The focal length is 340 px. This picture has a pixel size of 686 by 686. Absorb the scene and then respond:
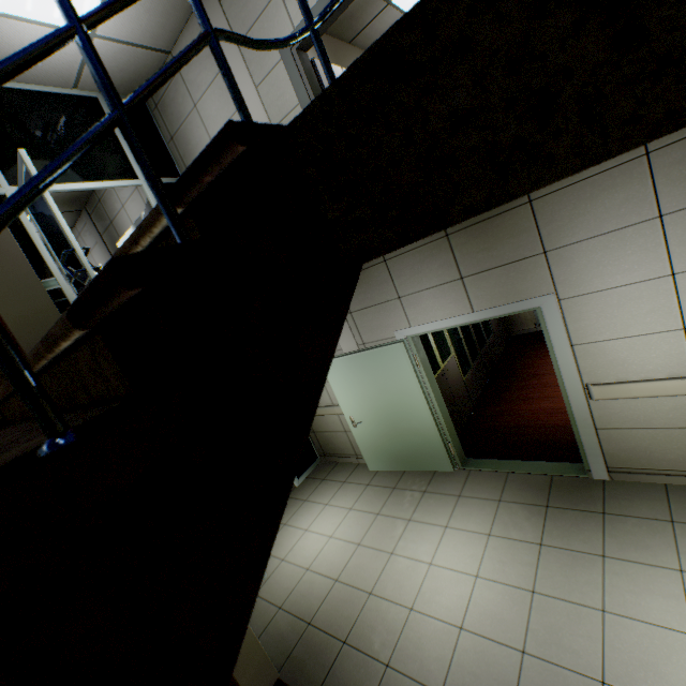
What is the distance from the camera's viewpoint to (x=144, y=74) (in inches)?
192

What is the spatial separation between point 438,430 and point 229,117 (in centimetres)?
510

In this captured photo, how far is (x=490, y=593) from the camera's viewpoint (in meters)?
3.15

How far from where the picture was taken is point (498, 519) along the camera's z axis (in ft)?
12.6

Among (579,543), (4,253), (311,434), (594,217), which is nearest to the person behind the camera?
(4,253)

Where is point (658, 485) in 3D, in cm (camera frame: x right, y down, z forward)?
(318, 143, 345)

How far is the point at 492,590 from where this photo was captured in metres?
3.16

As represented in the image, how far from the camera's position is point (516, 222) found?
326cm

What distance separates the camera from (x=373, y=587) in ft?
12.1

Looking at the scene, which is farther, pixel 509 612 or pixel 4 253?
pixel 509 612

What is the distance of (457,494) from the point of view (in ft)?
14.5

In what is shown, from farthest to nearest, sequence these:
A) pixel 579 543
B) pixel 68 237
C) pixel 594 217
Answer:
pixel 68 237
pixel 579 543
pixel 594 217

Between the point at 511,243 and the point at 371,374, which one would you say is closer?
the point at 511,243

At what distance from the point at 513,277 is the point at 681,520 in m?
2.63

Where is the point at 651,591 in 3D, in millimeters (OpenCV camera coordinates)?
(2406, 1937, 2678)

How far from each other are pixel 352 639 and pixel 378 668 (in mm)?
389

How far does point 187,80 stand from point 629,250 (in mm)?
5721

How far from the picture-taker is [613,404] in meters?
3.43

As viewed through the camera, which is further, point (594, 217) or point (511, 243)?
point (511, 243)

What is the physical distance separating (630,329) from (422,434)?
2681mm

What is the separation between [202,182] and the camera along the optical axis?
66 centimetres

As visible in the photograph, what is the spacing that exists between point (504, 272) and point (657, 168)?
1.31m

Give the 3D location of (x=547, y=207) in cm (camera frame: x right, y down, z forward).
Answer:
(183, -122, 308)
